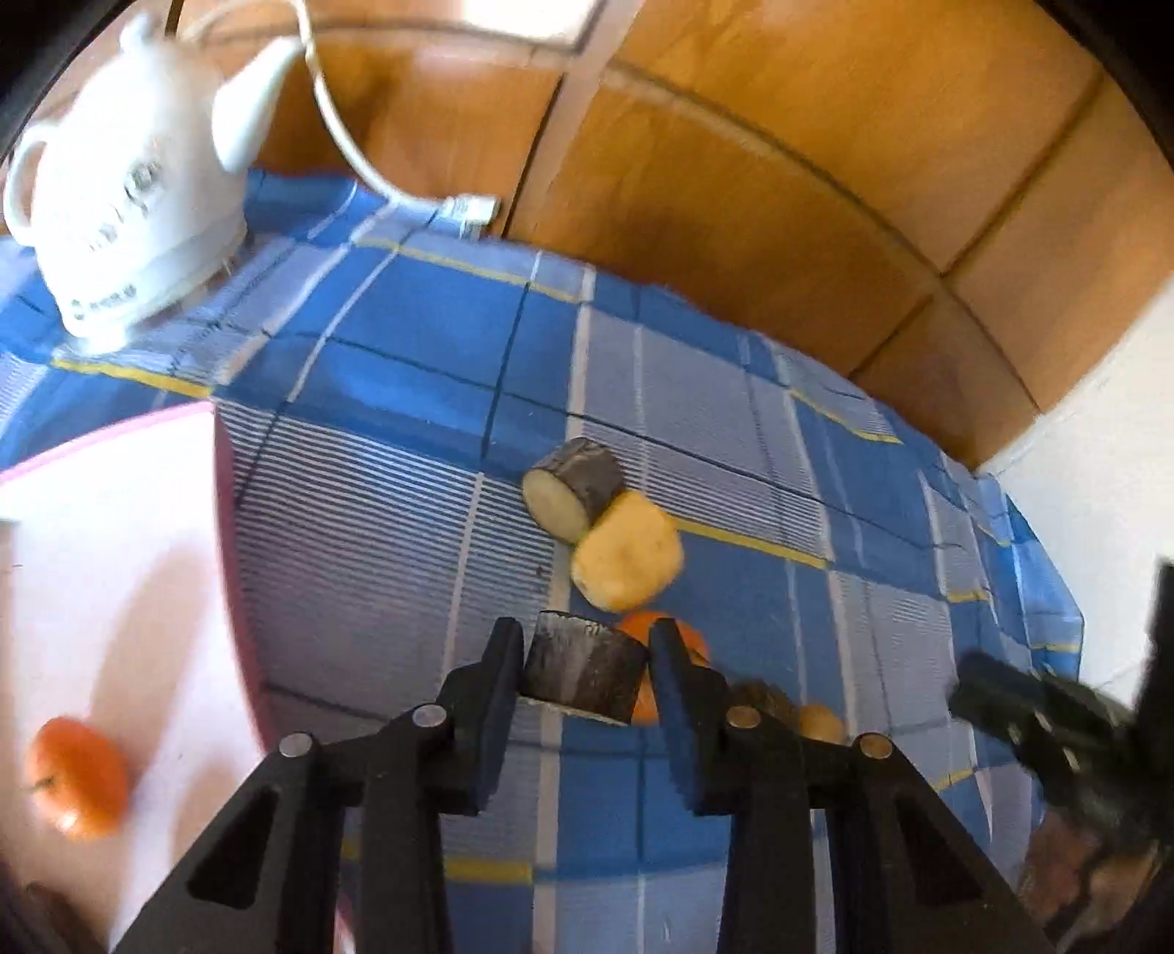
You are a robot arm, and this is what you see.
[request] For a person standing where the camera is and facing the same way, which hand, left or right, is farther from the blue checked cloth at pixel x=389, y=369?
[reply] Right
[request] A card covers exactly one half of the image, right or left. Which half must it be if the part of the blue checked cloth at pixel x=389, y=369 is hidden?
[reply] Left
